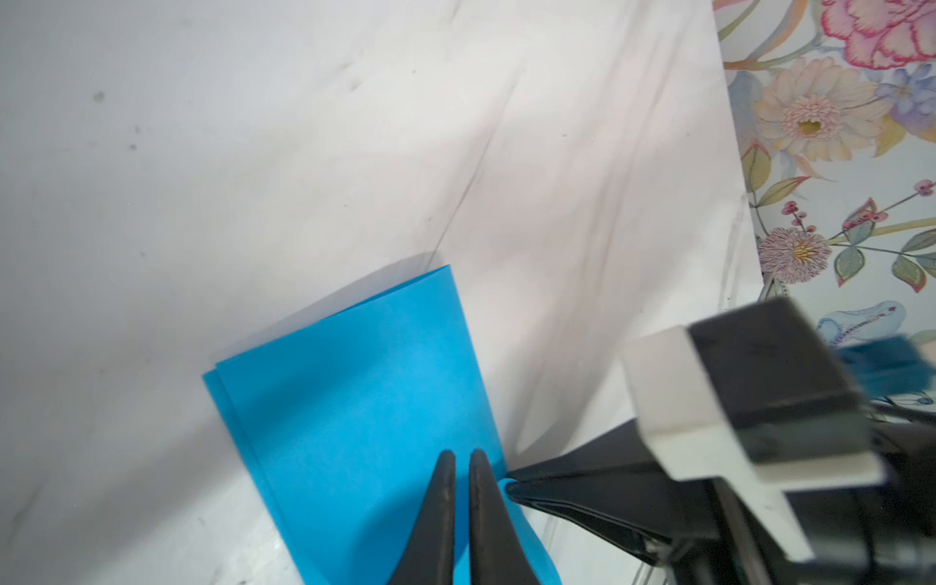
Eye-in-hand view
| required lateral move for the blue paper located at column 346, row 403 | Left. |
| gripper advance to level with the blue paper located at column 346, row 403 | 4cm. |
